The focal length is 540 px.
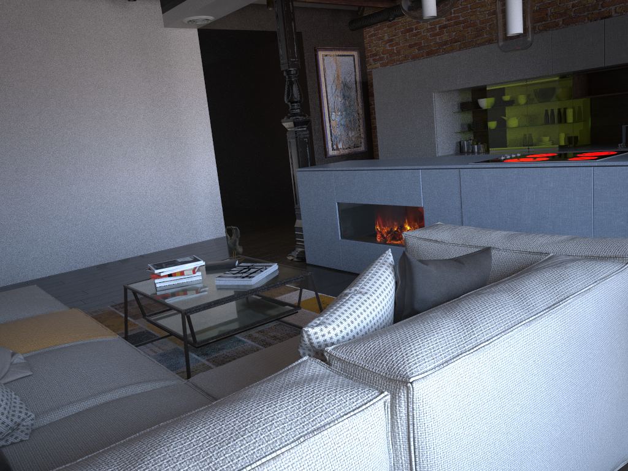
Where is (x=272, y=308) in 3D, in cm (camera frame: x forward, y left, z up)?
(302, 23, -39)

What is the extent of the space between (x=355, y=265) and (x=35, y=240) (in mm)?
3255

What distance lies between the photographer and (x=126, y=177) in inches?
230

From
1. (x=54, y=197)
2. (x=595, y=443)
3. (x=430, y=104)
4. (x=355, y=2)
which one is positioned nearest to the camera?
(x=595, y=443)

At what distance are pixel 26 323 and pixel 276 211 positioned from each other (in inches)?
234

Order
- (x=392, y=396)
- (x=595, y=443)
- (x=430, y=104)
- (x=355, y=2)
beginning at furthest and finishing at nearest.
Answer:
(x=355, y=2), (x=430, y=104), (x=595, y=443), (x=392, y=396)

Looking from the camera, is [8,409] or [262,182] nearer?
[8,409]

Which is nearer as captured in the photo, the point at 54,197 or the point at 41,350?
the point at 41,350

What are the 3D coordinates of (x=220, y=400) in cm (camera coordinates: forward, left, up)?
(108, 19, -32)

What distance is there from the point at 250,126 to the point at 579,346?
24.8 ft

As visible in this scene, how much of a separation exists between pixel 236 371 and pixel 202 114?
16.4 ft

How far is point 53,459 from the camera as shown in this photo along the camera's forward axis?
1333 millimetres

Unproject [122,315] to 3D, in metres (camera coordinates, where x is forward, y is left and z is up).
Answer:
(3.83, 1.35, -0.54)

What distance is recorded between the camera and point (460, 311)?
1.35 metres

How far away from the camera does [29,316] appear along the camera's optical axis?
2.81 m

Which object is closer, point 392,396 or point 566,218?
point 392,396

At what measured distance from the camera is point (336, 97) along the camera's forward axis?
7.48 meters

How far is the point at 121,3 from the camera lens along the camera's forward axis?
5.65m

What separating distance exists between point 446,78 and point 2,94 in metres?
4.47

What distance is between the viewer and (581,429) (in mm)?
1397

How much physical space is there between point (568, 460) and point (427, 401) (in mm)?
563

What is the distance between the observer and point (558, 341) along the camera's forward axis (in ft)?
4.47

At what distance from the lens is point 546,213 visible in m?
2.92
